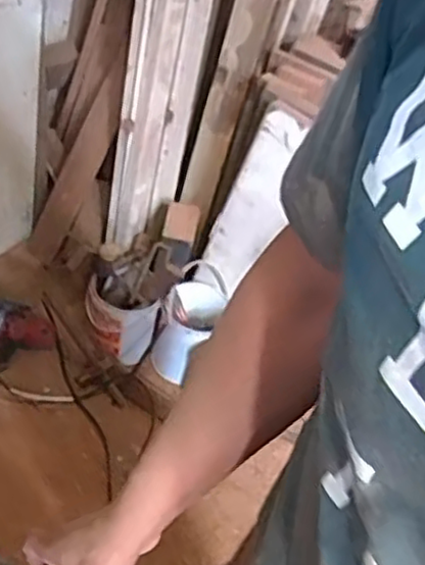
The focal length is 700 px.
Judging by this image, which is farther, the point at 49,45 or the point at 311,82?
the point at 49,45

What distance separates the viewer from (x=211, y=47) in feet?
6.040

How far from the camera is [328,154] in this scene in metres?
0.386

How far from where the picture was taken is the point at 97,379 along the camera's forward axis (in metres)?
1.700

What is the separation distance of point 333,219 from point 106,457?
1331mm

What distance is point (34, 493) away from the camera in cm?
151.3

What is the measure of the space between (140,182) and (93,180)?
0.614ft

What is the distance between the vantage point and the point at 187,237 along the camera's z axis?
1.809 m

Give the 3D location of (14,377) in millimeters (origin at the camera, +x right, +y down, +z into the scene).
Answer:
(-487, 235, 1658)

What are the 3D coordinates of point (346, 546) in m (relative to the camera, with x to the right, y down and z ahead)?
(0.062, 0.124, 0.321)

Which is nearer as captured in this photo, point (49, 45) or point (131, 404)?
point (131, 404)

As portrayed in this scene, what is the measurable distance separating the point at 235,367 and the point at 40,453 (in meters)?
1.207

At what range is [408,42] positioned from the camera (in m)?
0.273

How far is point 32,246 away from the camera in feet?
6.543

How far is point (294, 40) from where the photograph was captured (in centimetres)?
178.0

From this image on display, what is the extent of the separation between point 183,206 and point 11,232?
0.534m

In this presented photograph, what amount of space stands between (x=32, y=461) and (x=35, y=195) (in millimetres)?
820

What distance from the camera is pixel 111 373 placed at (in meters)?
1.712

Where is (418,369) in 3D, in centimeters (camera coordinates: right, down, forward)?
(7.2, 3.2, 25.7)

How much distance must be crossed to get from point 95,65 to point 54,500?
3.935 feet
